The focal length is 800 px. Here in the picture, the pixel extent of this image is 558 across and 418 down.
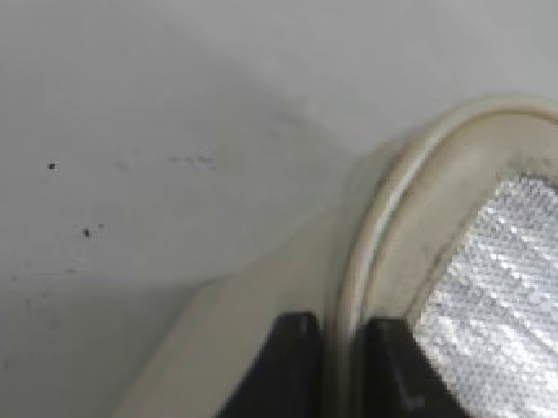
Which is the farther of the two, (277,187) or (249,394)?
(277,187)

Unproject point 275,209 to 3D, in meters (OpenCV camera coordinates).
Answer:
(-0.001, 0.000, 0.211)

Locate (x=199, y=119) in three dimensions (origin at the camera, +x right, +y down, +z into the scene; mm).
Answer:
(-21, -23, 208)

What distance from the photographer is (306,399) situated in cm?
9.2

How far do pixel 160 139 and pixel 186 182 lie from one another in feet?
0.043

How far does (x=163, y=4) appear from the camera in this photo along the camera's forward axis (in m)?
0.208

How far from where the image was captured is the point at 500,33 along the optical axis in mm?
235

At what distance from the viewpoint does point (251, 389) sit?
0.308 feet

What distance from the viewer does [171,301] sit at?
202 mm

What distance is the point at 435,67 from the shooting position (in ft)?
0.749

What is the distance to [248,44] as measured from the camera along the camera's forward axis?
214mm

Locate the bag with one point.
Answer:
(514,130)

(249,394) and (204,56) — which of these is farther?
(204,56)

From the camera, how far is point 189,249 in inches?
8.04

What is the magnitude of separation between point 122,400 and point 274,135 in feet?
0.249

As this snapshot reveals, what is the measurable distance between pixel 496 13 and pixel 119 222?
0.417 feet

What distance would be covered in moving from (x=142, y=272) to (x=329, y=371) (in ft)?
0.321
